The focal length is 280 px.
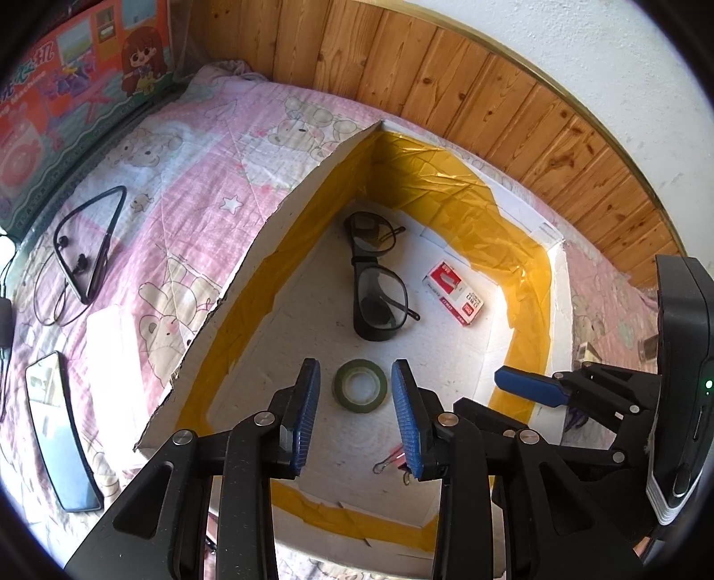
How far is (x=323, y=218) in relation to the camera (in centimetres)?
24.8

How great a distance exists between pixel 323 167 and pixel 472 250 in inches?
8.06

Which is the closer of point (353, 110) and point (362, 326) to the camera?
point (362, 326)

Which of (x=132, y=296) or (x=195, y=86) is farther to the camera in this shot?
(x=195, y=86)

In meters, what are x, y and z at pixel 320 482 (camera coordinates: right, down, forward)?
(-0.028, 0.158, 0.195)

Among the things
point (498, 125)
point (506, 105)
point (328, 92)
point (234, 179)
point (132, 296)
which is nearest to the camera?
point (132, 296)

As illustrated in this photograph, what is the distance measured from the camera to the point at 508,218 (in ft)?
0.794

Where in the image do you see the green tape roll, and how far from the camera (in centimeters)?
(360, 391), 23.1 centimeters

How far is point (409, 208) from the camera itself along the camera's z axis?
29.4 cm

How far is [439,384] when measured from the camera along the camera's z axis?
25.5 centimetres

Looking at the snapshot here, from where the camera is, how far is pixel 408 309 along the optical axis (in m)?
0.263

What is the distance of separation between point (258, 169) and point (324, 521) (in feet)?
1.207

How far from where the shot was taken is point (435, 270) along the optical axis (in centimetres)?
29.0

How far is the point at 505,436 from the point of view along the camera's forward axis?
0.235 feet

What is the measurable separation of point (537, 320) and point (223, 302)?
258mm

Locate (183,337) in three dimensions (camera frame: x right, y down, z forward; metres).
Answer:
(-0.155, 0.038, 0.216)

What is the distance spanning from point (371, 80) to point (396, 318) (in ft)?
1.400

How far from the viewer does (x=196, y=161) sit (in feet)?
0.974
